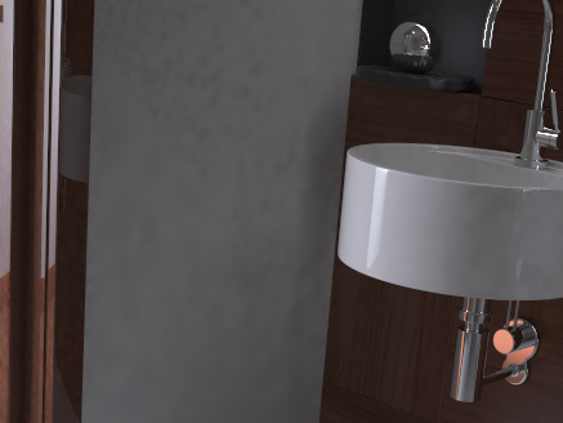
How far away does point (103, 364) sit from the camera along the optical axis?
1.97m

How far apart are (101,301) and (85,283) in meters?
0.05

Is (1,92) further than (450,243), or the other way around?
(1,92)

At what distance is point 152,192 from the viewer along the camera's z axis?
1.97m

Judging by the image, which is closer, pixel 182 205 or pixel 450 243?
pixel 450 243

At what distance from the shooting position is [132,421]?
204 cm

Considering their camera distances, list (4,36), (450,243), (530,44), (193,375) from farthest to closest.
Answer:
(193,375) → (530,44) → (4,36) → (450,243)

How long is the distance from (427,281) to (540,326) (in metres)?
0.43

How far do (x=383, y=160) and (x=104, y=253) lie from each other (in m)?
0.49

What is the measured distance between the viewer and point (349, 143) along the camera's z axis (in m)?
2.28

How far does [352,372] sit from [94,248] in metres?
0.67

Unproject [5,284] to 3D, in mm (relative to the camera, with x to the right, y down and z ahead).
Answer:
(-448, 121, 1908)

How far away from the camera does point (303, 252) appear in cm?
227

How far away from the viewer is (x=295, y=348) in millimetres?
2309

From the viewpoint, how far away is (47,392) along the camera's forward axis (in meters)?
1.91

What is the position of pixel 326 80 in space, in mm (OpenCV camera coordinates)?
(88, -249, 2220)

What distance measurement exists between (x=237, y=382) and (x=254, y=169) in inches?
16.3

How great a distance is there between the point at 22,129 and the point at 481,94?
81 cm

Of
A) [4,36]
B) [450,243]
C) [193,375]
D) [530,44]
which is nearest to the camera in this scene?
[450,243]

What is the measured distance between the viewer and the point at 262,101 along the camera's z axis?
211 centimetres

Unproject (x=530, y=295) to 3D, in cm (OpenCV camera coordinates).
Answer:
(37, 12, 166)

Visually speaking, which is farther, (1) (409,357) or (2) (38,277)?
(1) (409,357)

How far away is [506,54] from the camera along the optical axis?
2.01 metres
